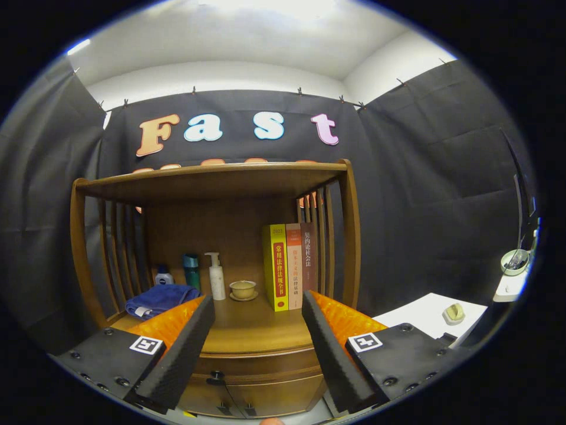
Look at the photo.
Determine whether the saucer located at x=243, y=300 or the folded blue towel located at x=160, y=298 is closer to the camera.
The folded blue towel
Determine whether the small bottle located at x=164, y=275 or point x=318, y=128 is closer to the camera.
The small bottle located at x=164, y=275
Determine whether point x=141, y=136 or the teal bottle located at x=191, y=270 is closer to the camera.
The teal bottle located at x=191, y=270
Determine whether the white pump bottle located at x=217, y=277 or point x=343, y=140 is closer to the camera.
The white pump bottle located at x=217, y=277
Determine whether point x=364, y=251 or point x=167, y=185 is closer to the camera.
Point x=167, y=185
